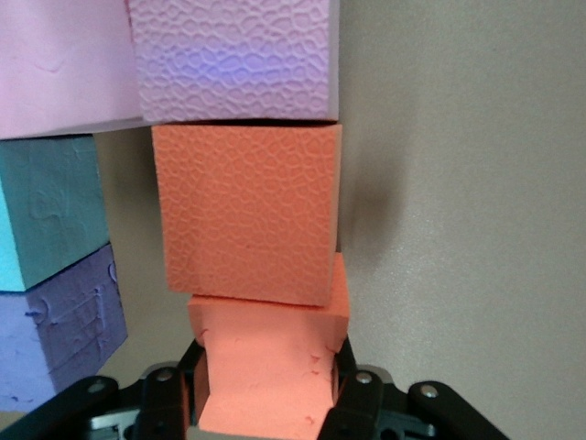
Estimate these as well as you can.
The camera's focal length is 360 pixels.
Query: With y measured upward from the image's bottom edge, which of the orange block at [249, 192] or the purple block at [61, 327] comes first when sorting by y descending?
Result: the orange block
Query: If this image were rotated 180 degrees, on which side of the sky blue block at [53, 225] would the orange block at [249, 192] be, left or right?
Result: left
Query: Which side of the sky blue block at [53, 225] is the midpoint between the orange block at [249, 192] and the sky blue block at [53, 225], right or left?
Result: right
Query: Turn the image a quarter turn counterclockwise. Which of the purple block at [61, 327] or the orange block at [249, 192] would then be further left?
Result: the orange block
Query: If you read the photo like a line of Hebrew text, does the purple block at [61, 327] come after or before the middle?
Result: after
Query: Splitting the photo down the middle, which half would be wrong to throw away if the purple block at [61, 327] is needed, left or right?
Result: left
